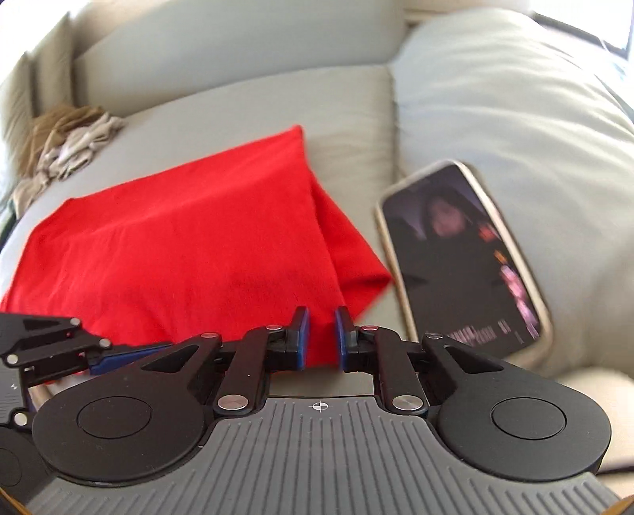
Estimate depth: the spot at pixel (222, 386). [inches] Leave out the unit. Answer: 2.5
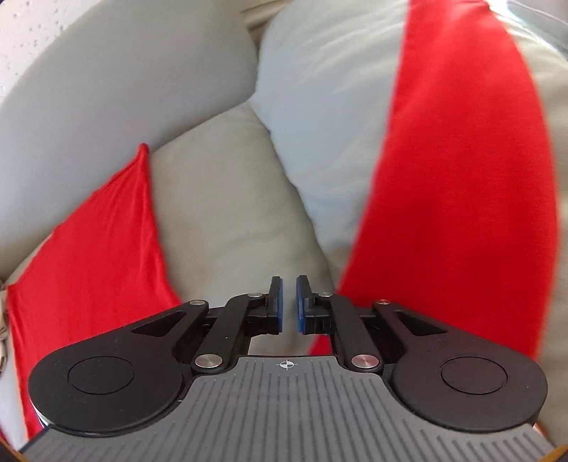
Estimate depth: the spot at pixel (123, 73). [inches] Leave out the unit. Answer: 9.9
